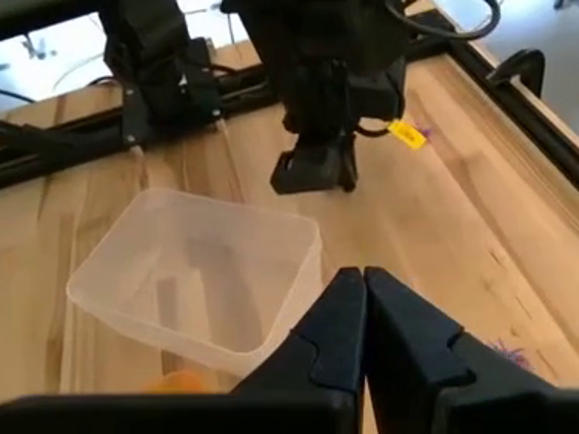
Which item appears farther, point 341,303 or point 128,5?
point 128,5

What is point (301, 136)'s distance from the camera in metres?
0.449

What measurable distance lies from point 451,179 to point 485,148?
58 mm

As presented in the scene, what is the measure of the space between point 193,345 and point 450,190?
0.928 ft

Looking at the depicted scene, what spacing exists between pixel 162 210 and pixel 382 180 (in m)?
0.221

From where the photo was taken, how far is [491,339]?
379mm

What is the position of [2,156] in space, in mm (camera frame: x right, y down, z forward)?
(-359, -77, 646)

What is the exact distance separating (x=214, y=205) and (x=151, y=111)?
0.227 m

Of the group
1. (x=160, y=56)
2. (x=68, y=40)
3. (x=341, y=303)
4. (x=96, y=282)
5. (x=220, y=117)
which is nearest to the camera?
(x=341, y=303)

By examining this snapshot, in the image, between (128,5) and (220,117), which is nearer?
(128,5)

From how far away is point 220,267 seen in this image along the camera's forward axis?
47.9 cm

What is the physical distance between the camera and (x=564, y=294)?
1.279 feet

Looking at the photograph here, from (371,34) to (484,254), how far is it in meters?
0.217

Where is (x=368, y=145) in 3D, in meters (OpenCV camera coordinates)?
(0.089, -0.080, 0.550)

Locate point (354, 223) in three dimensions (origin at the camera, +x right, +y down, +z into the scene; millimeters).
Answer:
(64, 6, 482)

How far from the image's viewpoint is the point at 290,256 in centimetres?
45.8

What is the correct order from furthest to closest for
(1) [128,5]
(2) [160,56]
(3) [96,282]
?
(2) [160,56] > (1) [128,5] > (3) [96,282]

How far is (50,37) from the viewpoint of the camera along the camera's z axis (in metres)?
2.872

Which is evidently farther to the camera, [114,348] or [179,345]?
[114,348]

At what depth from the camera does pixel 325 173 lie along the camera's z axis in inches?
15.80

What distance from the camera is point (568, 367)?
353 millimetres

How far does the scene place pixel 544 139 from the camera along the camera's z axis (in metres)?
0.492

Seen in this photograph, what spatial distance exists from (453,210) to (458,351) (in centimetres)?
42.4
